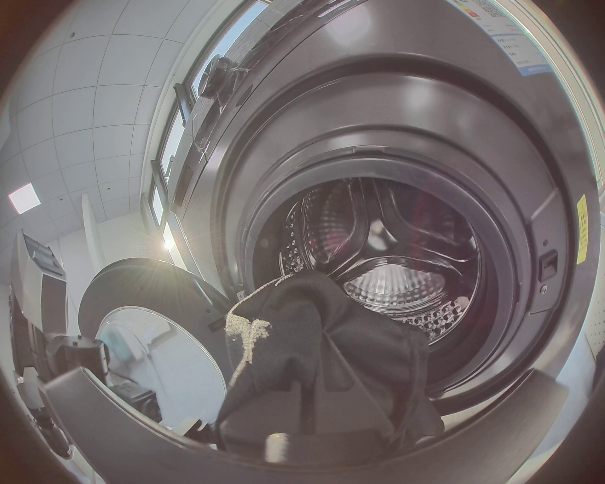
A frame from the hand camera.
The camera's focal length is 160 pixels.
- Which lies at the greater depth: the point at (395, 111) or the drum at (404, 265)?
- the drum at (404, 265)
- Tell me the distance from the viewpoint to the point at (327, 254). Measure in centimeters.
- about 50 cm
- If I'm looking through this camera, how far away is the point at (324, 181)? Measure in centimeters.
- about 12 cm
- I want to know how far the point at (161, 204) is from the camera. Measure in centimeters.
- about 235 cm
- Could you figure out which of the point at (193, 279) and the point at (326, 195) is farther away?
- the point at (326, 195)
